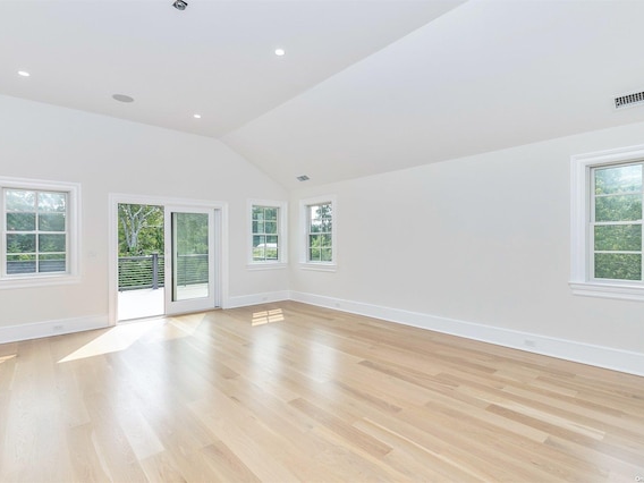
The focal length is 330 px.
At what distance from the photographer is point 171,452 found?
208 cm

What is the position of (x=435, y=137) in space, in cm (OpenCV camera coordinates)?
(150, -137, 444)

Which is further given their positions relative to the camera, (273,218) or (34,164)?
(273,218)

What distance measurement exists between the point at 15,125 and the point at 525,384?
6.77 metres

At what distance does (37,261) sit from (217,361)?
3.19 meters

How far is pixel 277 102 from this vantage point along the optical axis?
4.66 metres

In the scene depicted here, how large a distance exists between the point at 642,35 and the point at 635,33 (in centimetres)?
6

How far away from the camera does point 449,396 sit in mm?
2892

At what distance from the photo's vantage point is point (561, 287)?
381 centimetres

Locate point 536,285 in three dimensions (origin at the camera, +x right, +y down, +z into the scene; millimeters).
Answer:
(2521, 514, 3994)

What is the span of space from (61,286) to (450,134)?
18.9 ft

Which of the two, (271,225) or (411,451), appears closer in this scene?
(411,451)

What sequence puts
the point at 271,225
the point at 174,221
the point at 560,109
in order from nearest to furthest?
1. the point at 560,109
2. the point at 174,221
3. the point at 271,225

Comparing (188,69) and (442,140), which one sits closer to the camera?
(188,69)

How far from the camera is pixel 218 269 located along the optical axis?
646 cm

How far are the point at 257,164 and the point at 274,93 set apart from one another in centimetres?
257

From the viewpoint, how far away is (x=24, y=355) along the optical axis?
3804mm

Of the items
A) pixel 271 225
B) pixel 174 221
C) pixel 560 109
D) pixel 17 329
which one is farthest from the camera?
pixel 271 225

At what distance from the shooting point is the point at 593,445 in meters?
2.22

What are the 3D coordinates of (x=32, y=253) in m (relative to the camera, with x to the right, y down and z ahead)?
(-4.08, 0.17, 4.57)

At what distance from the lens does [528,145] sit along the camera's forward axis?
404 centimetres

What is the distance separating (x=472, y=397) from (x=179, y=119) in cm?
535

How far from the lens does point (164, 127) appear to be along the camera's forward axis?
559 centimetres
